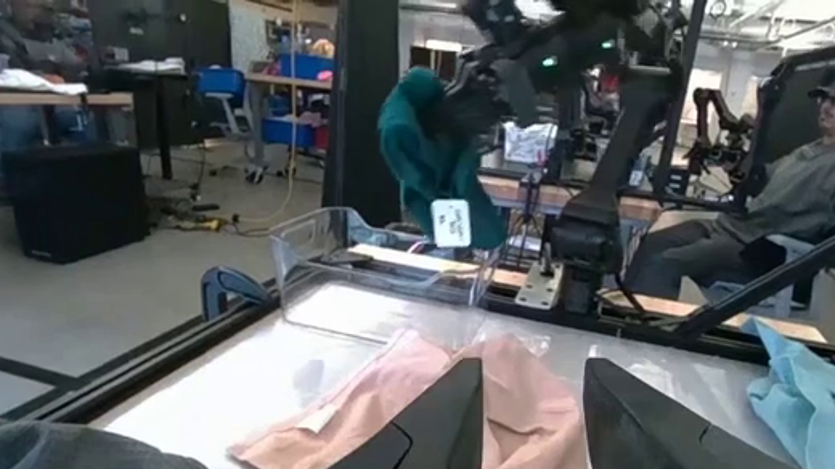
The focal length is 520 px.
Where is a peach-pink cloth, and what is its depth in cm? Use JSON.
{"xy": [537, 455], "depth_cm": 39.4}
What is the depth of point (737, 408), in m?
0.55
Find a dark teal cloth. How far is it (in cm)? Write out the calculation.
Location: (432, 161)
Edge pixels: (399, 182), (476, 148)
Size in the image = sqrt((476 - 399)**2 + (182 - 148)**2) = 84 px
Physical size ~ 8.4 cm
Distance from the camera = focal length * physical size / size in the image = 520 * 8.4 / 84 = 52.0 cm
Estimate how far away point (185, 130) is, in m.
4.36
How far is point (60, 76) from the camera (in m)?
3.46
